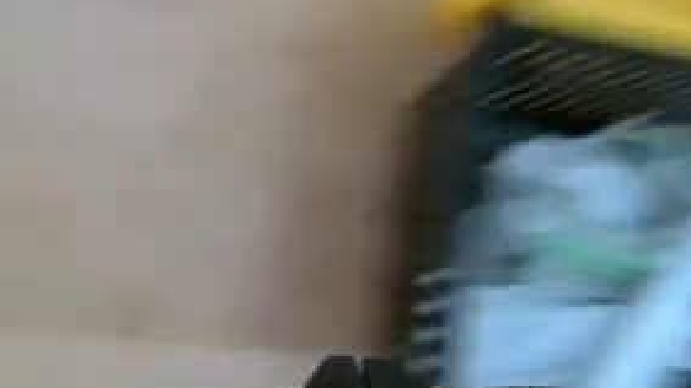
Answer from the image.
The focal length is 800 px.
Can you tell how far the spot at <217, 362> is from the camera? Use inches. about 8.0 in
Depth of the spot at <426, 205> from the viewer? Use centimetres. about 21.1 cm
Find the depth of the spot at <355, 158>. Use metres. about 0.221 m
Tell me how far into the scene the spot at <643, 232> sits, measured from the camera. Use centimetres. about 23.4 cm
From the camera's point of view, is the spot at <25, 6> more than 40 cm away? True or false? false
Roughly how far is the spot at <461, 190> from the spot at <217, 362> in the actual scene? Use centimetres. about 7.7 cm
